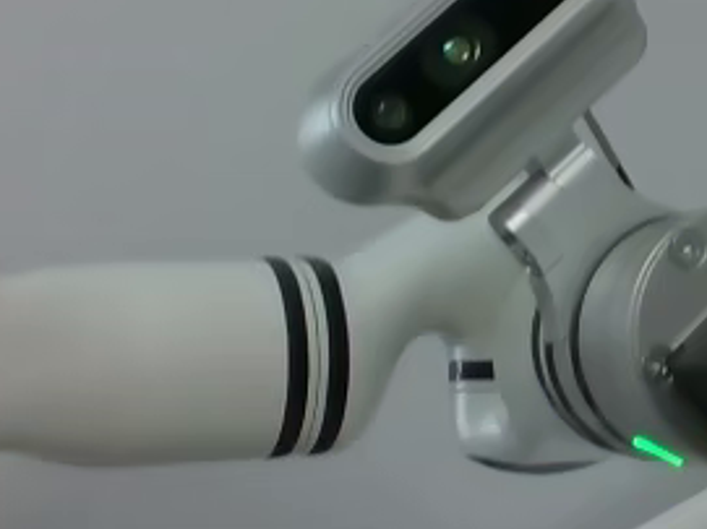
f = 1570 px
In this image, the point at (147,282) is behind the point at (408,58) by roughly 0.113 metres.
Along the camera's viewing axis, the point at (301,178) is 0.789 metres out.
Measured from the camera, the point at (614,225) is 0.334 metres away.
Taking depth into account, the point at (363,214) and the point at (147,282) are 0.370 metres apart.
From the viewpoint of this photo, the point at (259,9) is 0.766 metres away.
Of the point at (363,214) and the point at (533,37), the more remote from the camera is the point at (363,214).
